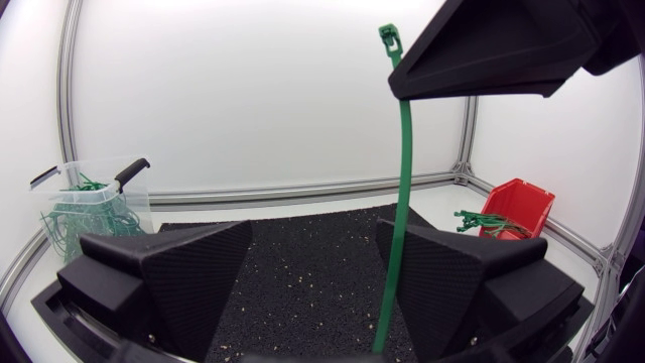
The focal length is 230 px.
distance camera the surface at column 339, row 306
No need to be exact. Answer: 11 in
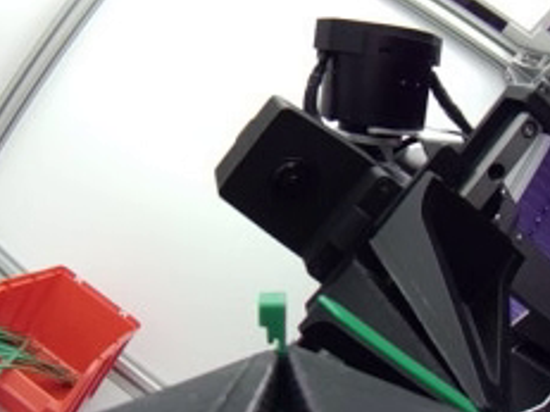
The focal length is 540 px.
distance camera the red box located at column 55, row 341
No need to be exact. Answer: 28 in
